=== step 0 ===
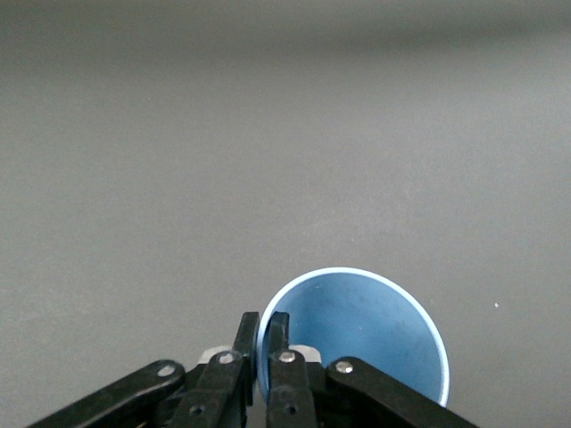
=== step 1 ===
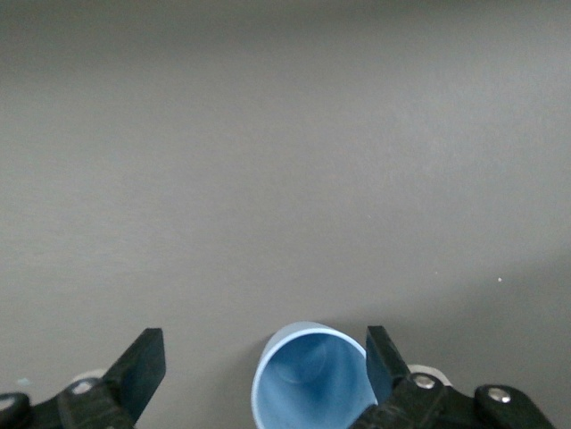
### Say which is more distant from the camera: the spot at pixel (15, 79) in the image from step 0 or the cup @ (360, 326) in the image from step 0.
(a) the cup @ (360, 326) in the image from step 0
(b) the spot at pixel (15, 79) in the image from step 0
b

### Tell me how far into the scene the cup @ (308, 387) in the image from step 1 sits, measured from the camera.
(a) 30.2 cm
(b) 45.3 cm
a

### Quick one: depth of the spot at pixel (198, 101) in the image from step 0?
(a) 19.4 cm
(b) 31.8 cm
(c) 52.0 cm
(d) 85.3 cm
b

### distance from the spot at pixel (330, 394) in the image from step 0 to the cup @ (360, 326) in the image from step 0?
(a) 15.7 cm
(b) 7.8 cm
b

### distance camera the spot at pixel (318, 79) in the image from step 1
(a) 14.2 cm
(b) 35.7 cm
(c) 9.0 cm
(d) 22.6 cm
b

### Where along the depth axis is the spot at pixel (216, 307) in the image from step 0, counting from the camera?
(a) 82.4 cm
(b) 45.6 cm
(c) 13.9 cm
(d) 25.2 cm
d

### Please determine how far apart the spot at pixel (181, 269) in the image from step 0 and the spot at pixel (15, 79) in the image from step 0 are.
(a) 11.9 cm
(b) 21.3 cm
b

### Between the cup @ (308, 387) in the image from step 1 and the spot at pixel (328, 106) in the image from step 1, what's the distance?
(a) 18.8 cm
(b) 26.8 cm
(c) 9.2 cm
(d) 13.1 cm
b

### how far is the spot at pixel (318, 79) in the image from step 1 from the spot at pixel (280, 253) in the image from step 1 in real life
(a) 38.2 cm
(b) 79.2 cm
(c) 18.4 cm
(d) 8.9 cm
c

